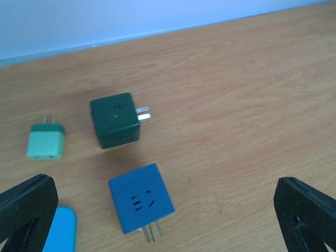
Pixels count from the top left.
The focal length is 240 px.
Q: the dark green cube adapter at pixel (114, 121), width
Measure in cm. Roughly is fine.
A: It measures about 6 cm.
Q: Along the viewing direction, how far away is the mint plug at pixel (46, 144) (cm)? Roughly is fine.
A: I'd say 31 cm.
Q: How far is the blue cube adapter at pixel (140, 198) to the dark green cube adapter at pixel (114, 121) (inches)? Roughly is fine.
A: Around 4 in, point to point.
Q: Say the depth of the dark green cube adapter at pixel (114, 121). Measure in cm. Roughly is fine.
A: It's about 30 cm away.
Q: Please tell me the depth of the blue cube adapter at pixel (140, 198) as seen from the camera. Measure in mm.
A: I'd say 258 mm.
